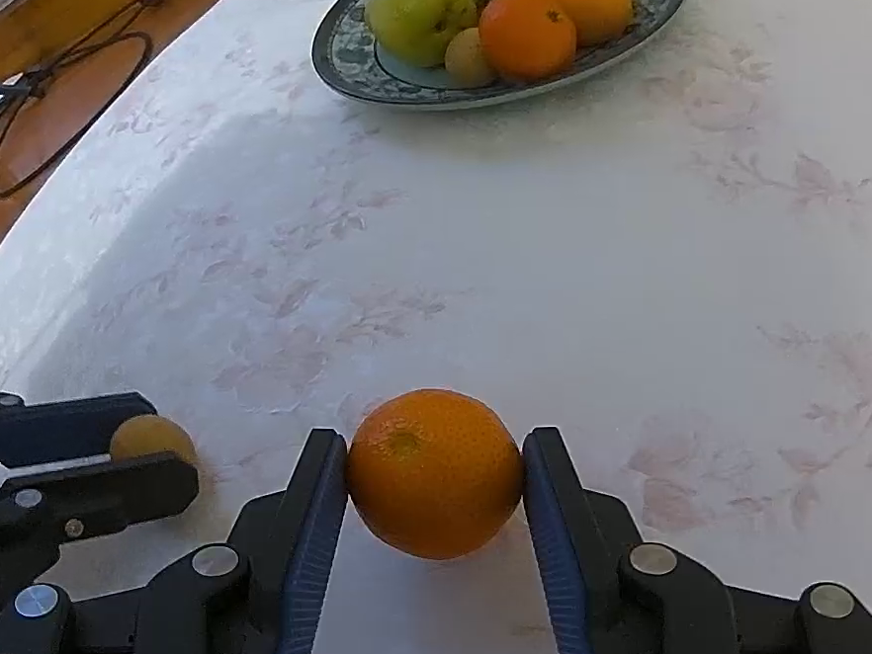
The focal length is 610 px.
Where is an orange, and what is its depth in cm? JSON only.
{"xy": [434, 465], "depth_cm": 10.8}
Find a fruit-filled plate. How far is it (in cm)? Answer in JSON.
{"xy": [478, 38], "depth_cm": 20.6}
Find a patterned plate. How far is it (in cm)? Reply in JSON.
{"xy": [346, 55], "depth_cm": 26.8}
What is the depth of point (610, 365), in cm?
15.3
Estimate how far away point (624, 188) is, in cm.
18.5
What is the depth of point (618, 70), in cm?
22.1
